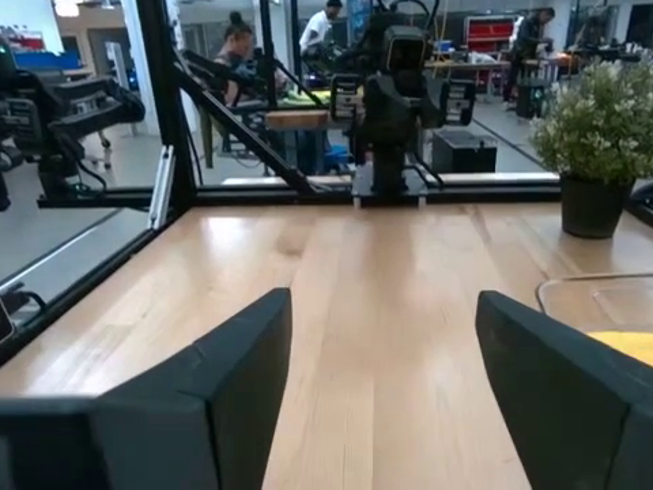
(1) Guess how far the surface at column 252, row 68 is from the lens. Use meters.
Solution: 2.043 m
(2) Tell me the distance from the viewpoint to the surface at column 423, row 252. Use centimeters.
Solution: 58.8 cm
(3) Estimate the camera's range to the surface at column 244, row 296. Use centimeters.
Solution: 49.8 cm
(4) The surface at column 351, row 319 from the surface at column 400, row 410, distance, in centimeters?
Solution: 13.5 cm
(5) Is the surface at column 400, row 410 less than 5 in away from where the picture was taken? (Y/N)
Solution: N
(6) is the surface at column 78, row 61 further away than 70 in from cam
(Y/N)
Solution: Y
